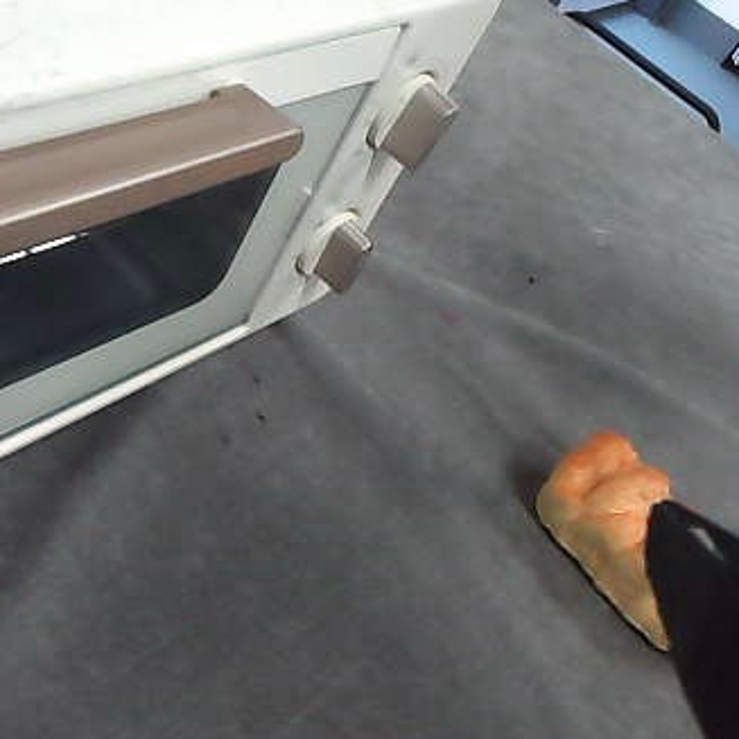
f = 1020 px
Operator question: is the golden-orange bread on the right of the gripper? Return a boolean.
True
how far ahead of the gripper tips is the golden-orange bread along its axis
12.3 inches in the pointing direction.
